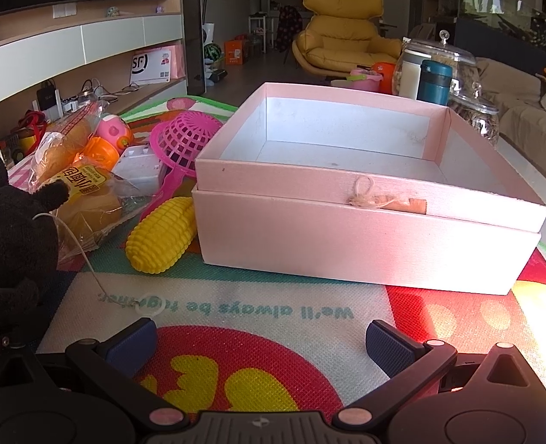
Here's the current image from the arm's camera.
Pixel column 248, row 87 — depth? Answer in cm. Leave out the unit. 277.5
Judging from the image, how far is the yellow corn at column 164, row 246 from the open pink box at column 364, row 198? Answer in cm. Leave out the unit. 10.9
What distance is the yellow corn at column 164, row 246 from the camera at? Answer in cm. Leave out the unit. 17.1
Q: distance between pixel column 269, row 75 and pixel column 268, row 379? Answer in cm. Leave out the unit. 352.6
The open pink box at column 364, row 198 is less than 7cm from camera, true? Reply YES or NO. NO
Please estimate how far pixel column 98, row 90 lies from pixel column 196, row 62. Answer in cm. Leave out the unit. 100.8
